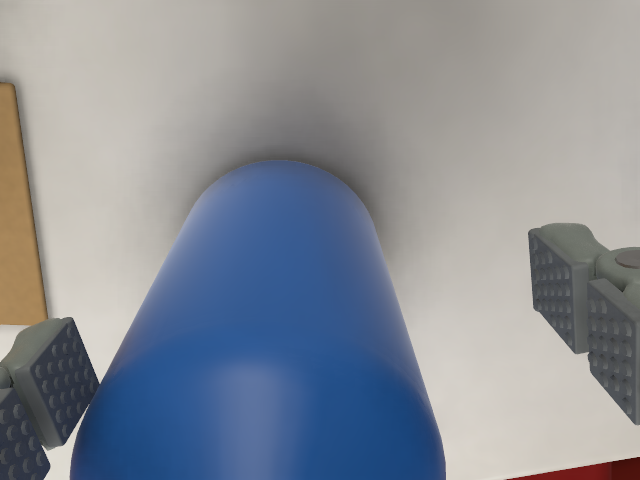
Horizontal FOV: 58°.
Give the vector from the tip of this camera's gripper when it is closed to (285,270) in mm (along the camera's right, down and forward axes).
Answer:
(-5, -10, 5)

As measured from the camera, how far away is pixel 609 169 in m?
0.269

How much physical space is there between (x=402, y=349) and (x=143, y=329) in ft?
0.219

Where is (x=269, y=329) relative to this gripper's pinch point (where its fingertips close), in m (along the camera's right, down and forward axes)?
(-0.007, 0.001, -0.022)

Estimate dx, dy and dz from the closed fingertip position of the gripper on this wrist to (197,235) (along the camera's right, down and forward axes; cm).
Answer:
(-3.7, -2.0, 4.5)

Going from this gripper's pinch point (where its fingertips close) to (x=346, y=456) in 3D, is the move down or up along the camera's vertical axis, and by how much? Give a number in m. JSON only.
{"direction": "down", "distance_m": 0.026}

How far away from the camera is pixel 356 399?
0.122 metres

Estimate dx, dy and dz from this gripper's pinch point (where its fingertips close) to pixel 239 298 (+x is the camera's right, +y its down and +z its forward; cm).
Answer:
(-1.6, -0.4, -1.0)

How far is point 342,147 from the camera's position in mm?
261

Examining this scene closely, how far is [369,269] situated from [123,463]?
3.64 inches

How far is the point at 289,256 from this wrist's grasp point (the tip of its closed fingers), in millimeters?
20

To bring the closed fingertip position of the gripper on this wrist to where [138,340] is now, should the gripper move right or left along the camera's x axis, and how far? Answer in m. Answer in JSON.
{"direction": "left", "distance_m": 0.040}

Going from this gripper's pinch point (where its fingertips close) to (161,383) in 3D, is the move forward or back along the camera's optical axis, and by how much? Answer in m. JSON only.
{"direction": "back", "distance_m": 0.028}

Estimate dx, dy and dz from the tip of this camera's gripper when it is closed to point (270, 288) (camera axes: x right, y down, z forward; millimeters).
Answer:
(-8, -6, -5)

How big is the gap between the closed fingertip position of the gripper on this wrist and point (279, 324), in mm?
21

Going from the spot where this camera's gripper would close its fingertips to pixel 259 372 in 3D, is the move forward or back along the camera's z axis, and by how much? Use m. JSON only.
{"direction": "back", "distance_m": 0.030}

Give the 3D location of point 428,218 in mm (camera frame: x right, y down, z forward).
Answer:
(52, -10, 276)

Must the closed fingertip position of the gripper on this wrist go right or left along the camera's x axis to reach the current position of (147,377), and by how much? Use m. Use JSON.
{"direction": "left", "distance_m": 0.033}

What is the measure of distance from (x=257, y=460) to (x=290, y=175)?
0.465 ft

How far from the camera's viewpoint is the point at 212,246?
0.573ft
